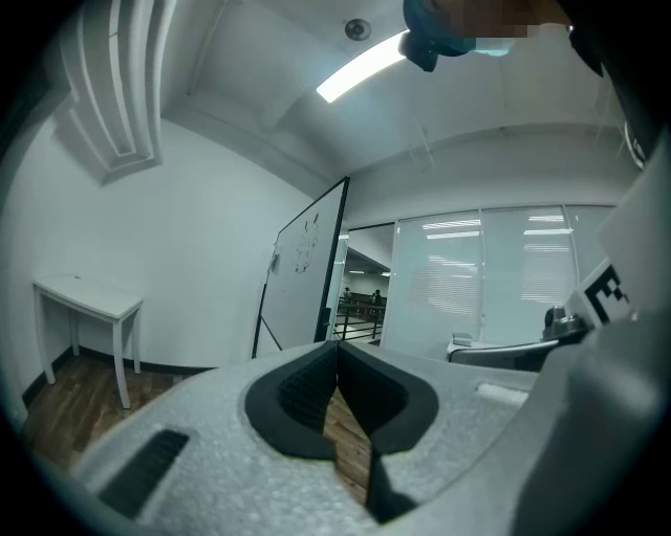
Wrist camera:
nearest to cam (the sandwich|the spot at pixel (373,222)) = not visible
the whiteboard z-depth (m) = 0.74
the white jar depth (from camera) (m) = can't see any white jar
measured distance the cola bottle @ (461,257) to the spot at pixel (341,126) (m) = not visible
